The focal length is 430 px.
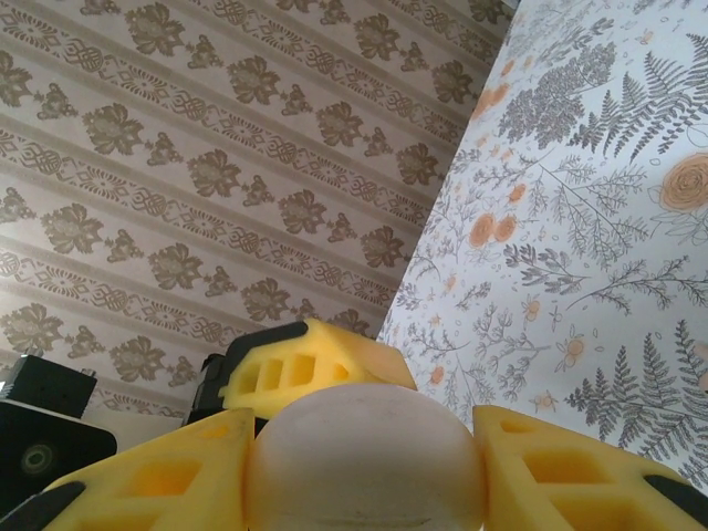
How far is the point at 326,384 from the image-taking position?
0.113 metres

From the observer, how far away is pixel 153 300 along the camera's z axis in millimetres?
600

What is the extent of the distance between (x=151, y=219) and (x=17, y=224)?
0.158 meters

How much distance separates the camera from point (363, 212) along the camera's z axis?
668 millimetres

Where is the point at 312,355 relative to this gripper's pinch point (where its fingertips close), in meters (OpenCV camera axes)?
(-0.014, -0.010, 0.031)

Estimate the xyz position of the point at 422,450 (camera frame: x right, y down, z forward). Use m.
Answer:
(0.012, 0.033, 0.077)

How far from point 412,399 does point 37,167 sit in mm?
636

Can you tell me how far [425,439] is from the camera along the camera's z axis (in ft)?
0.256

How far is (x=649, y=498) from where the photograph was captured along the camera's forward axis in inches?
2.27

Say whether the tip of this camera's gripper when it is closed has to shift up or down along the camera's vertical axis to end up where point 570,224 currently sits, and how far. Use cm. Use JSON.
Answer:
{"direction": "up", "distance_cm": 6.9}

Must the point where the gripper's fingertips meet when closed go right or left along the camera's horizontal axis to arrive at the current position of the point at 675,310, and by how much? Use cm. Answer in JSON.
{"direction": "right", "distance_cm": 18.5}

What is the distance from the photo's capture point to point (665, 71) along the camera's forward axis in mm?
322

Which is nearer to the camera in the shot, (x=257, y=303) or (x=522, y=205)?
(x=522, y=205)

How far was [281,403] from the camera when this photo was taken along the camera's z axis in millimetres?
121

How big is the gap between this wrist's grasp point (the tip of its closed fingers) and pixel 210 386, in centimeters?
8.8

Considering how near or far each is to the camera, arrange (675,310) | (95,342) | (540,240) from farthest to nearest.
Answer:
(95,342), (540,240), (675,310)

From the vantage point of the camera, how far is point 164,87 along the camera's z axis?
1.872 feet

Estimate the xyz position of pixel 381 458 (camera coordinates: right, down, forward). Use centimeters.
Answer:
(0.4, 3.4, 7.5)

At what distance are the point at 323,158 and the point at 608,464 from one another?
2.006 ft

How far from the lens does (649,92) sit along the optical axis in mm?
328

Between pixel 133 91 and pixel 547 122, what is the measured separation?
509 millimetres

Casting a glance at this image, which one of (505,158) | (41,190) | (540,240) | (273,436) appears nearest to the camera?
(273,436)

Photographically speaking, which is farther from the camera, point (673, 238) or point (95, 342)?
point (95, 342)

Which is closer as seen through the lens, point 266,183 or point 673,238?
point 673,238

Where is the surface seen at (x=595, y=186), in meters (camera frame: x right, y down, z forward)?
(0.191, -0.063, 0.343)

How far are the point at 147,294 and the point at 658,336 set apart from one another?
22.90 inches

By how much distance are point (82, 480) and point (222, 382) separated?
0.091 m
